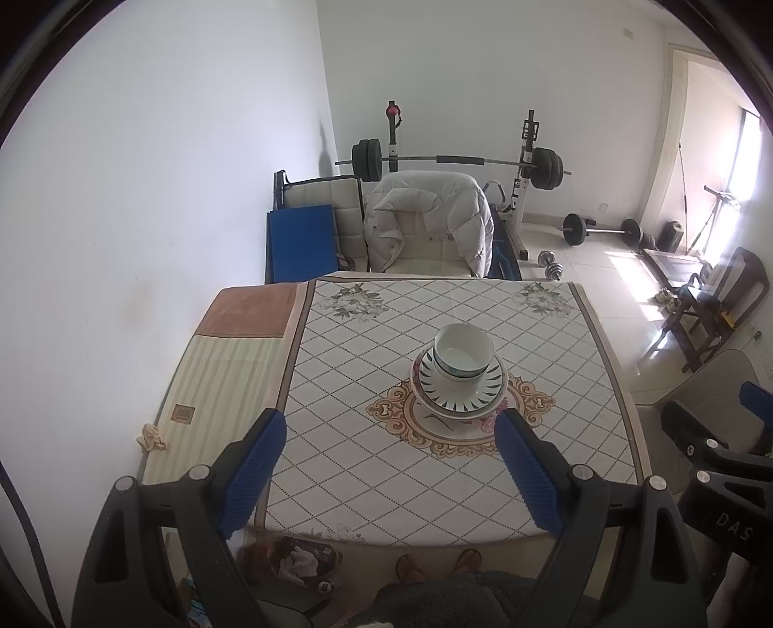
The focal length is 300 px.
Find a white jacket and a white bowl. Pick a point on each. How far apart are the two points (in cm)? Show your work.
White jacket: at (452, 204), depth ≈ 118.8 cm
White bowl: at (463, 349), depth ≈ 57.8 cm
Offset across the image ≈ 59.7 cm
Depth offset = 118.8 − 57.8 = 61.0 cm
Straight-line distance = √(offset across the image² + depth offset²) = √(59.7² + 61.0²) = 85.4 cm
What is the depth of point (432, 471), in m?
0.508
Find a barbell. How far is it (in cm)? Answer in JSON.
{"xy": [575, 230], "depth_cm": 207.1}
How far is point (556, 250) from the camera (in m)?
2.137
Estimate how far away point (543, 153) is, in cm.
160.4
